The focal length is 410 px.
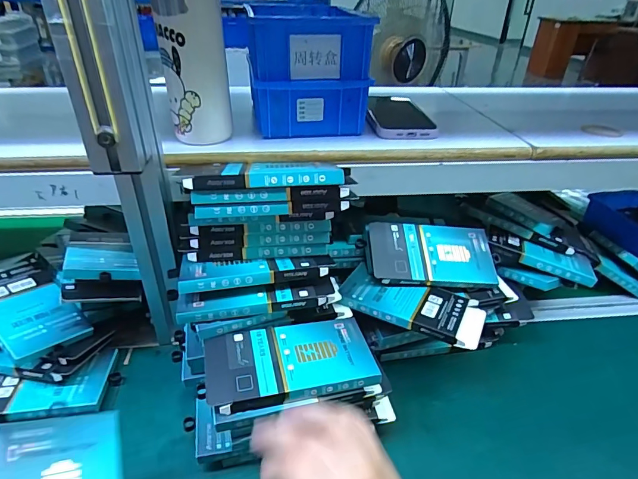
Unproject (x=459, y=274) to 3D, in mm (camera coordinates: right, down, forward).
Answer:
(166, 42, 484)

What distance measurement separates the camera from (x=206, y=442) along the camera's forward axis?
0.384 m

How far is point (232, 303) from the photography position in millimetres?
400

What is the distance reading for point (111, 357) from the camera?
0.481 metres

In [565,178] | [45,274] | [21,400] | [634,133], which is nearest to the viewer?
[21,400]

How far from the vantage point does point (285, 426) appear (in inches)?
11.63

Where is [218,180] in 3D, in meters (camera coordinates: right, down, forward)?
(-0.090, -0.052, 0.367)

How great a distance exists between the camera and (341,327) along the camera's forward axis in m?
0.422

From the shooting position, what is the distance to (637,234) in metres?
0.659

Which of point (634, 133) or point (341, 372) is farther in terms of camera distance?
point (634, 133)

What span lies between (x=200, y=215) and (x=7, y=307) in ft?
0.859

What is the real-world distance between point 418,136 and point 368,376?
0.904 ft

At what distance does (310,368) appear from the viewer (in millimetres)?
375

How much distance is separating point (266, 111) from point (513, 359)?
421 mm

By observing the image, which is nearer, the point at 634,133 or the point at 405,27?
the point at 634,133

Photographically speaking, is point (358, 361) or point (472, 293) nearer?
point (358, 361)

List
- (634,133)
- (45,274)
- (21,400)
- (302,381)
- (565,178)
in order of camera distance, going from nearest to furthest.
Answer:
(302,381), (21,400), (45,274), (634,133), (565,178)

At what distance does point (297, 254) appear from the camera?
1.431 feet

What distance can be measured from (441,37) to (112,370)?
4.298 feet

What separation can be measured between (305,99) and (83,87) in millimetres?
222

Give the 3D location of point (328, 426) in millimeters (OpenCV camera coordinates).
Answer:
(6, 130, 287)

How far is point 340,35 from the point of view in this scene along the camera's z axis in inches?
16.76

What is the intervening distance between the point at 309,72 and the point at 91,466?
0.400 meters
